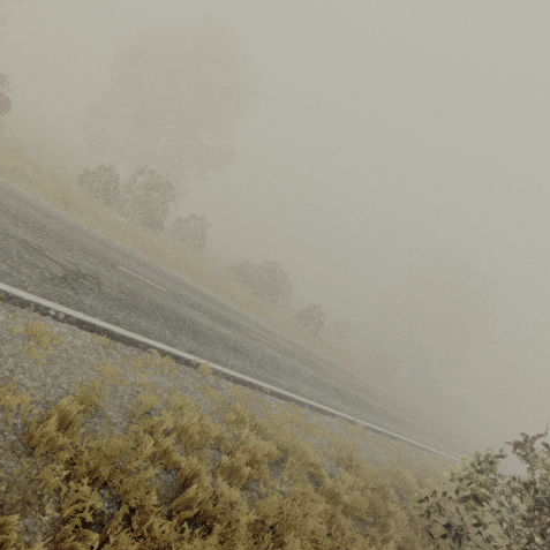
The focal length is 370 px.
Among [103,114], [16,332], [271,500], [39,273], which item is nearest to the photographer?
[16,332]

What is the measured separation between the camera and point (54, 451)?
12.0 feet

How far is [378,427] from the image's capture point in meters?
15.4

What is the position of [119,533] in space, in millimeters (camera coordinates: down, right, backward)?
(2484, -1519, -3557)

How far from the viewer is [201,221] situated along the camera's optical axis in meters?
27.5

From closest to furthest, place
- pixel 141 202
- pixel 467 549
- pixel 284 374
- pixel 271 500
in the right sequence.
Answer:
pixel 271 500 < pixel 467 549 < pixel 284 374 < pixel 141 202

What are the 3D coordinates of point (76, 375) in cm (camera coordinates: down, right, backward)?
(140, -281, -501)

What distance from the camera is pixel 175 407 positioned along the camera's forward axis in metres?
6.00

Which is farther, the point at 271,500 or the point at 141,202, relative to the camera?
the point at 141,202

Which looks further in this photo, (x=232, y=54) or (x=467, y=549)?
(x=232, y=54)

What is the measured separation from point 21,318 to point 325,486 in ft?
19.4

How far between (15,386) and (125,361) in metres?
2.38

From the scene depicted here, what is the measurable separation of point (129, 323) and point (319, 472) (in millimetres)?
4755

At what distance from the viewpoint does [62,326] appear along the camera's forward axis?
5770 millimetres

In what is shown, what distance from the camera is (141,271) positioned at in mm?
11333

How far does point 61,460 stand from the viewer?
361 centimetres

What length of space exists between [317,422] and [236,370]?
115 inches

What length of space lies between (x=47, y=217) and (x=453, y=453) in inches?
974

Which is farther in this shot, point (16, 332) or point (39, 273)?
point (39, 273)
